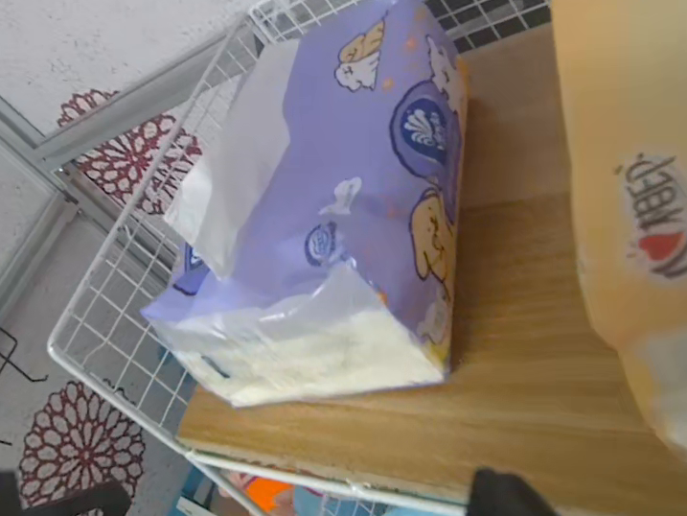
[INFO] nearer to lens (pixel (260, 14) / pixel (87, 57)): pixel (260, 14)
[INFO] nearer to lens (pixel (504, 266) / pixel (613, 433)): pixel (613, 433)
[INFO] pixel (87, 57) to pixel (260, 14) dist: 219 millimeters
[INFO] pixel (256, 152) camera range: 221 millimeters
[INFO] depth at pixel (266, 249): 206 millimeters
[INFO] viewer distance to pixel (388, 369): 214 millimeters
